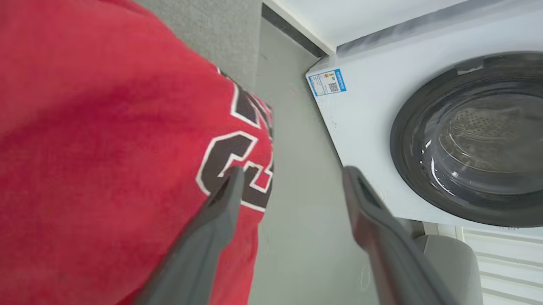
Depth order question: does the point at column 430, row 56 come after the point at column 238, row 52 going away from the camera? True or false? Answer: true
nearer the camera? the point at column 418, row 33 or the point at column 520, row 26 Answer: Of the point at column 520, row 26 and the point at column 418, row 33, the one nearer the lens is the point at column 520, row 26.
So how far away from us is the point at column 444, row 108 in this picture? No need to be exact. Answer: The z-distance from the camera to the point at column 444, row 108 is 578 mm.
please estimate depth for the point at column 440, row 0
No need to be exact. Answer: The estimated depth of the point at column 440, row 0 from the camera is 565 mm.
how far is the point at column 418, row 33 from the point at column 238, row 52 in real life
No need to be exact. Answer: The estimated distance from the point at column 418, row 33 to the point at column 238, row 52 is 583 mm.
